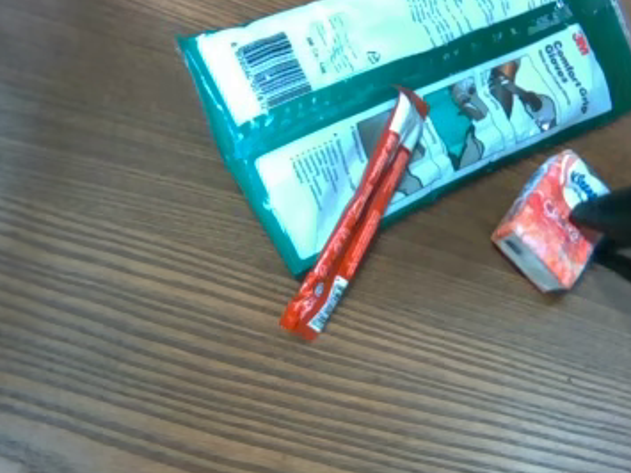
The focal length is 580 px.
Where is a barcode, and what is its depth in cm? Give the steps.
Position in the image: (272, 70)
Opposite edges: (259, 41), (287, 100)
Size in the image = sqrt((287 - 259)^2 + (100 - 41)^2) = 65 px
Real size ≈ 3.6 cm
Depth = focal length * real size / size in the image = 580 * 3.6 / 65 = 32.1 cm
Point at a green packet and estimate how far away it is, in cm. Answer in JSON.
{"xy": [514, 56], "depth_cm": 35.9}
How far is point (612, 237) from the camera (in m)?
0.33
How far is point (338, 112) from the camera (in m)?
0.32
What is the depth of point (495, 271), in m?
0.36
